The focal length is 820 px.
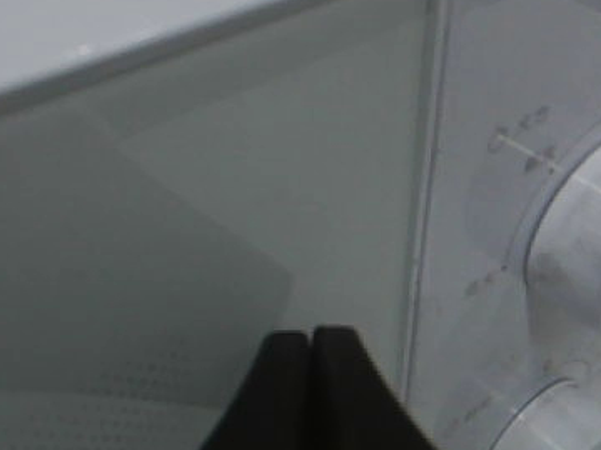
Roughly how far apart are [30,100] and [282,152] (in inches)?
1.37

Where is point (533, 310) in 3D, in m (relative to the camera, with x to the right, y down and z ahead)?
(0.049, 0.018, 0.177)

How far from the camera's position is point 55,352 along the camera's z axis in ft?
0.32

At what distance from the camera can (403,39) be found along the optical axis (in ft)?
0.36

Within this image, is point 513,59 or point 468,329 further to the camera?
point 468,329

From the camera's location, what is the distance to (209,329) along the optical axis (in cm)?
11.2

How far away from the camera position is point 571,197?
0.15 meters

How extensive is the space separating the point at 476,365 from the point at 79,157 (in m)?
0.11

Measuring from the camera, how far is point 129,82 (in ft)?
0.28

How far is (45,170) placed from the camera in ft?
0.28

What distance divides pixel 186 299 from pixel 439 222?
0.05 metres

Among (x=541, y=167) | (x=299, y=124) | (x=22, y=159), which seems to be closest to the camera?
(x=22, y=159)

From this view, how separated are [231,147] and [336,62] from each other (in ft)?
0.06

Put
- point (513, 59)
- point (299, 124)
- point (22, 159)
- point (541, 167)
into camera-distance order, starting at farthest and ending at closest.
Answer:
point (541, 167) → point (513, 59) → point (299, 124) → point (22, 159)

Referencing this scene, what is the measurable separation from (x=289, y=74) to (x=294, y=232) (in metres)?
0.03

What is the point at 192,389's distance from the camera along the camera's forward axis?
116 mm

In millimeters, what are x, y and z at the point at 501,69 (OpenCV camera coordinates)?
(31, -24, 125)

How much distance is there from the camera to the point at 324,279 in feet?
0.41

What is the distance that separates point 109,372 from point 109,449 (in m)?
0.01

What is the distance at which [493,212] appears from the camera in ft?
0.48

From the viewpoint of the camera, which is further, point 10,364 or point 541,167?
point 541,167

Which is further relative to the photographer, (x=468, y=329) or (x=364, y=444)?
(x=468, y=329)

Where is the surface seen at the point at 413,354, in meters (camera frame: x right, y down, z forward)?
(0.021, 0.024, 0.153)
